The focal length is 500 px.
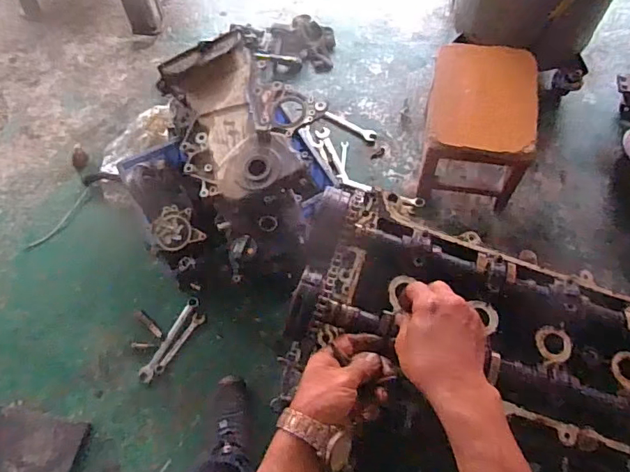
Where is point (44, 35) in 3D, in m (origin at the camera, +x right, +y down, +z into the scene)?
(-0.797, -0.590, 1.462)

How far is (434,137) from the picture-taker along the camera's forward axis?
1.112 metres

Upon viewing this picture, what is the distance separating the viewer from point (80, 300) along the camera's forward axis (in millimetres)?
1128

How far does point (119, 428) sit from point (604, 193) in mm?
1280

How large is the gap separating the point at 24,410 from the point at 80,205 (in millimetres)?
498

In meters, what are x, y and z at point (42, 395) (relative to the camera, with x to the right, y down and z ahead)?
(-0.564, 0.332, 1.030)

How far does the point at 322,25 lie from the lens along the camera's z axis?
1424 millimetres

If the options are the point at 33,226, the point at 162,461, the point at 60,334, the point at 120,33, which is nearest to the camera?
the point at 162,461

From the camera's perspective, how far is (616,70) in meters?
1.373

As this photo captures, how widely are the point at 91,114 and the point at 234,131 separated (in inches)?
21.56

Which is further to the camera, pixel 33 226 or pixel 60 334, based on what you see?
pixel 33 226

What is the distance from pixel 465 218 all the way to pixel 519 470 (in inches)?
37.70

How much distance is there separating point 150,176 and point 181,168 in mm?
79

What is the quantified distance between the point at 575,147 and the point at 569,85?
0.501 ft

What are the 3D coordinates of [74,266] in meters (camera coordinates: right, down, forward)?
(-0.564, 0.073, 1.166)

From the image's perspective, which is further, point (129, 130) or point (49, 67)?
point (49, 67)

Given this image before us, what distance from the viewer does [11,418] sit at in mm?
989

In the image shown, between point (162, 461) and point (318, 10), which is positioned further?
point (318, 10)

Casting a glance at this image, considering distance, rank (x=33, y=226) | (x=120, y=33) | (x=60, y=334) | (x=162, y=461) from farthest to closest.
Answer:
(x=120, y=33)
(x=33, y=226)
(x=60, y=334)
(x=162, y=461)

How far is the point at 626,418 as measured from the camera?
52.3 cm

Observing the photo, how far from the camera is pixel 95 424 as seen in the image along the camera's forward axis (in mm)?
1013

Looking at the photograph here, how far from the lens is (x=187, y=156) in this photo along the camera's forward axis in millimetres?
1069

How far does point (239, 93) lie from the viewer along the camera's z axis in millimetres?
1107
